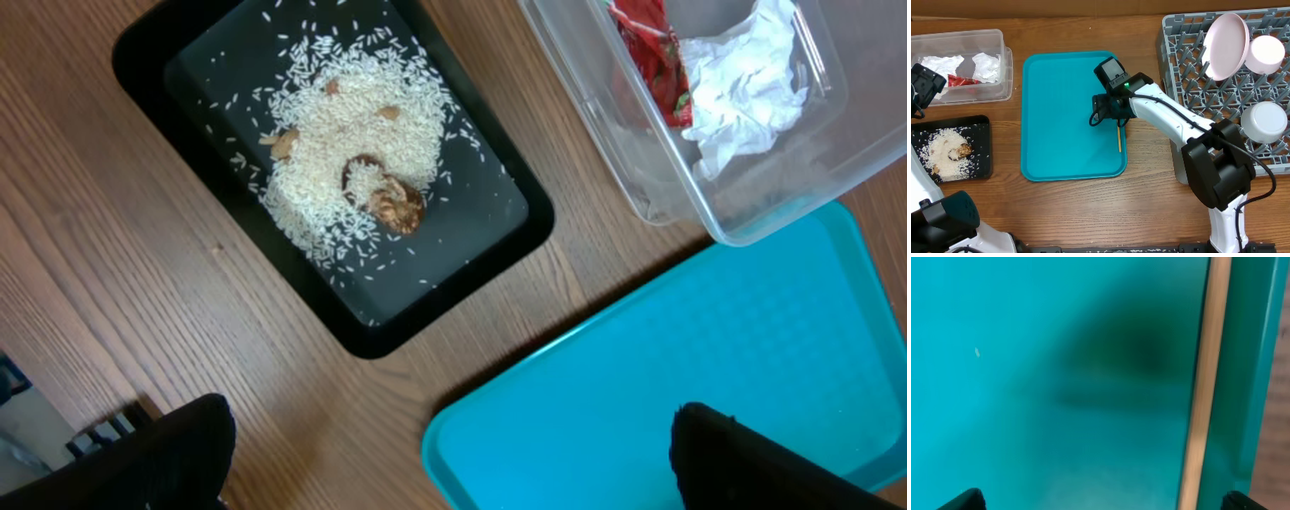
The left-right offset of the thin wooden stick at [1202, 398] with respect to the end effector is 3.5cm right.
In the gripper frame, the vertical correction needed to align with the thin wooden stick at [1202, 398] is 1.9cm up.
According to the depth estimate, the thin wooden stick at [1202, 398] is 11.7cm from the camera.
